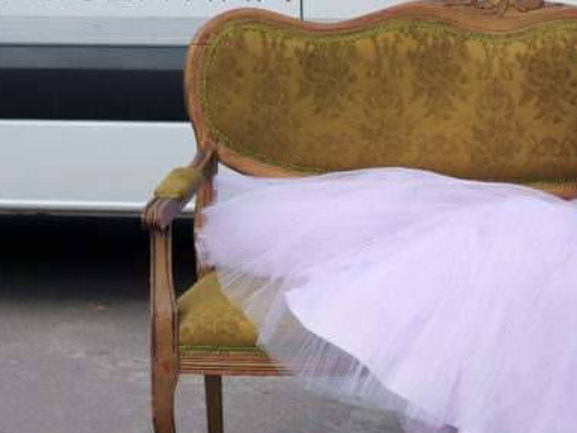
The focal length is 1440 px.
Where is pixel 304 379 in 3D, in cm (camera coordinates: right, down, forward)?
(3, 31, 275)

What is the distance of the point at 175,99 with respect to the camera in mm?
4460

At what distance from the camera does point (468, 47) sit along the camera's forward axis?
345 centimetres

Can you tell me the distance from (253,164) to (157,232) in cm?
60

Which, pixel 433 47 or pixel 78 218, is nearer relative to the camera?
pixel 433 47

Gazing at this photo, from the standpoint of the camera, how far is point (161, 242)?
2928mm

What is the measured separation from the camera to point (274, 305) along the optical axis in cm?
283

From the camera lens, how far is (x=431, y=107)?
3445mm

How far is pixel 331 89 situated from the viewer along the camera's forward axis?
3458 millimetres

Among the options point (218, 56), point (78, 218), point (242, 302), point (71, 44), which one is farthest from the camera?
point (78, 218)

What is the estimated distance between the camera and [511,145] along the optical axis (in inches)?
134

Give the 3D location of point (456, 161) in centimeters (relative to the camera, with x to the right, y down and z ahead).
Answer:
(40, -13, 343)

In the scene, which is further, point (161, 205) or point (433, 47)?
point (433, 47)

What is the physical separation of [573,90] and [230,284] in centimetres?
97

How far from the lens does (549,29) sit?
3.42m

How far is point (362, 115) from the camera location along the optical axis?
346 centimetres

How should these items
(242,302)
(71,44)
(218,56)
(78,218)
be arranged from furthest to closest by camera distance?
(78,218) > (71,44) > (218,56) > (242,302)

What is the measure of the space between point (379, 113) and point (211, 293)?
70cm

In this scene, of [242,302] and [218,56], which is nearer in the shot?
[242,302]

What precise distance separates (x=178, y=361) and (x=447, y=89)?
39.9 inches

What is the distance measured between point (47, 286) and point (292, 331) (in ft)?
8.54

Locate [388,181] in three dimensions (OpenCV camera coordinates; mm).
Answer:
(222, -79, 3194)

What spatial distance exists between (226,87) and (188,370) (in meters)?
0.82
